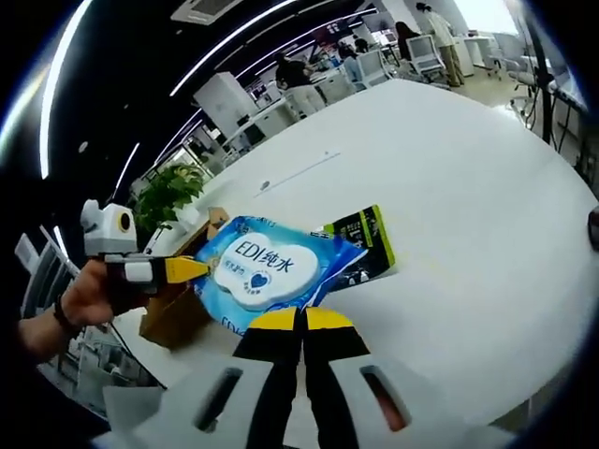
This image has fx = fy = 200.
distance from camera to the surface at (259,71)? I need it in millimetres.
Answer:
4755 millimetres.
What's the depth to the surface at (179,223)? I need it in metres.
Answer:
0.74 metres.
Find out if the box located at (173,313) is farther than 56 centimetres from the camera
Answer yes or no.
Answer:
No.
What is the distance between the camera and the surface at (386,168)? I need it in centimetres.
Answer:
34 centimetres.
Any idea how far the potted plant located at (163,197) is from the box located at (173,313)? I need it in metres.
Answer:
0.54 metres.
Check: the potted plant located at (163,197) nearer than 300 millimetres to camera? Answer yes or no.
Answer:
No.
